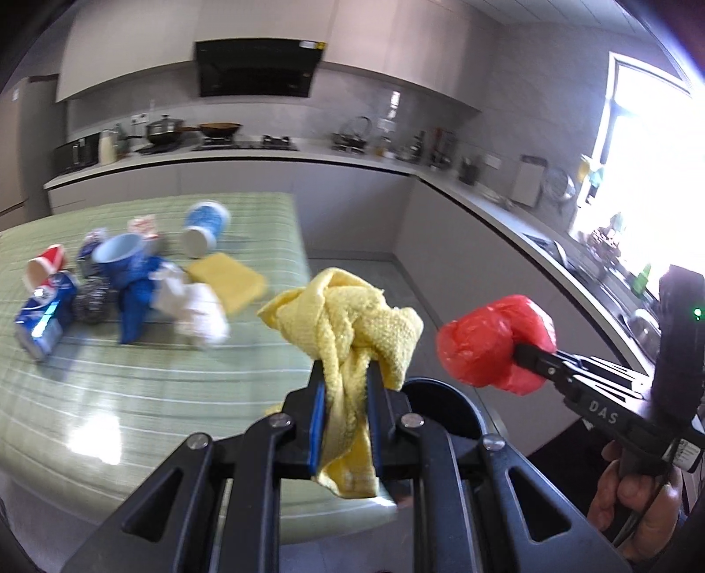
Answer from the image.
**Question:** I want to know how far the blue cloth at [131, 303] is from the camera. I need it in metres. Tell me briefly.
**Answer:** About 0.196m.

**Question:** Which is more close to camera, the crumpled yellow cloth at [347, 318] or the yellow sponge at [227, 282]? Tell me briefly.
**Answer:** The crumpled yellow cloth, it seems.

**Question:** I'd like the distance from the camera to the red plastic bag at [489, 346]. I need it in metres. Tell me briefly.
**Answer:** Close to 0.159m.

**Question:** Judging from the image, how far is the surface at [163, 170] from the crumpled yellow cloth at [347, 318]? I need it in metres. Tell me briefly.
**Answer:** Around 1.817m, point to point.

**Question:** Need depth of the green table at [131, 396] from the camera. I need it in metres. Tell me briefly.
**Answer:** About 0.156m from the camera.

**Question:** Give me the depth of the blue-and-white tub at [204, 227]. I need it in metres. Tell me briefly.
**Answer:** About 0.304m.

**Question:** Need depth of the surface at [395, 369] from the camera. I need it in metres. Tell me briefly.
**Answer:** Estimated at 0.105m.

